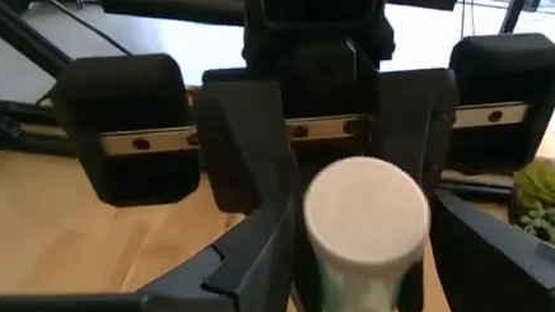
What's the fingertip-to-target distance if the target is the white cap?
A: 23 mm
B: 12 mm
A
